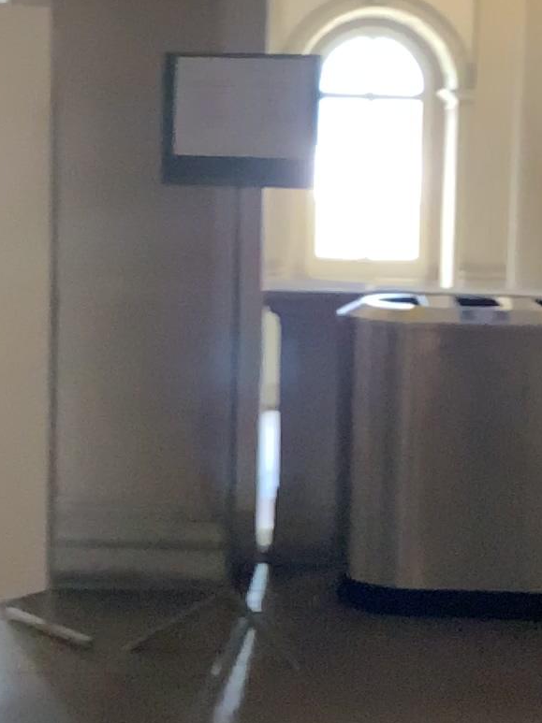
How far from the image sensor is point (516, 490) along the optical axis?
492cm

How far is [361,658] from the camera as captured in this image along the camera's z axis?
4.53 m

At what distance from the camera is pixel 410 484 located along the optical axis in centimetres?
489

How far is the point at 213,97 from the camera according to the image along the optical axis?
448cm

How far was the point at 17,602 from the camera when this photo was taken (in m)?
4.81

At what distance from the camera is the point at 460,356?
15.9 ft
